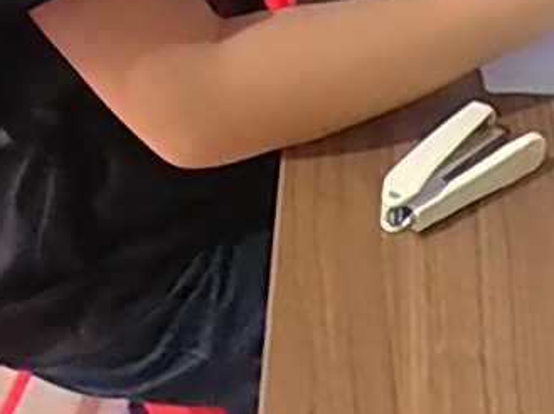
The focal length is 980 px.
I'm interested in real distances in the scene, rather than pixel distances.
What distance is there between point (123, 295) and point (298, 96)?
27.2 centimetres

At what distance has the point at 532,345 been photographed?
427 mm

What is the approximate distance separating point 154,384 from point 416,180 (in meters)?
0.32

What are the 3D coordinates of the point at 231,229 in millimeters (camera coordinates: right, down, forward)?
(-32, 16, 693)

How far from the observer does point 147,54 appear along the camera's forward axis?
456 mm

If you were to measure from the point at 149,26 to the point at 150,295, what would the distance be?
0.937ft

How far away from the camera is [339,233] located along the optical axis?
0.47 m

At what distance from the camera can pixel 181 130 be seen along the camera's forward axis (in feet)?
1.56

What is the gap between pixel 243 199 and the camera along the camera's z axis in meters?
0.69

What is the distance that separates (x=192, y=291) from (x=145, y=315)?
0.04 m

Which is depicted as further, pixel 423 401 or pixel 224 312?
pixel 224 312

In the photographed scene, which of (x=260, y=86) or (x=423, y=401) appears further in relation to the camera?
(x=260, y=86)

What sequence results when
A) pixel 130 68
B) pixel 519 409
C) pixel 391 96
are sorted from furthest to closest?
pixel 391 96 → pixel 130 68 → pixel 519 409

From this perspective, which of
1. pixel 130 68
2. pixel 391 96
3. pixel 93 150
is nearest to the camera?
pixel 130 68

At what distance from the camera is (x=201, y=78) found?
45.5 centimetres

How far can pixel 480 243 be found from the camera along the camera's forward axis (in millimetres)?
468

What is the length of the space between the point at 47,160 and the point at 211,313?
0.15 meters

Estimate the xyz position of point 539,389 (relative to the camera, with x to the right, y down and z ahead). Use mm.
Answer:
(108, 75, 412)

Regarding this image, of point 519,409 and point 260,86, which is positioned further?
point 260,86

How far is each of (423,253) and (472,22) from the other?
11.9cm

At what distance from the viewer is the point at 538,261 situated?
458 millimetres

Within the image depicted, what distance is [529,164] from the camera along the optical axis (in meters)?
0.49

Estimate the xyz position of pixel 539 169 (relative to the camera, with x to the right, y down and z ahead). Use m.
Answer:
(0.134, -0.019, 0.499)
